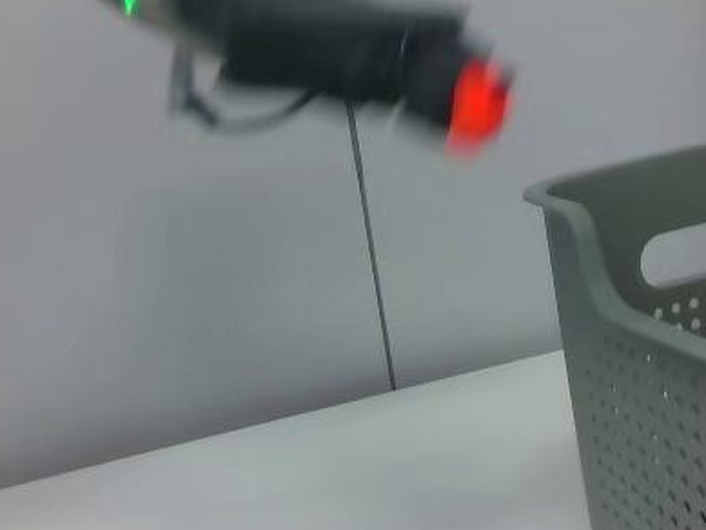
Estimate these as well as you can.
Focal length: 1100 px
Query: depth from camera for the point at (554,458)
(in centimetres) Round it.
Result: 68 cm
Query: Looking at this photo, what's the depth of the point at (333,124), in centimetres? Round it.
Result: 82 cm
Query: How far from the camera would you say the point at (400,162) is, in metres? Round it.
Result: 0.84 m
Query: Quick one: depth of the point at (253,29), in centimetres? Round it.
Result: 49 cm
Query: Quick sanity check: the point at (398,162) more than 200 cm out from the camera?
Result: no
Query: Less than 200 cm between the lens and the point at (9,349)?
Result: yes
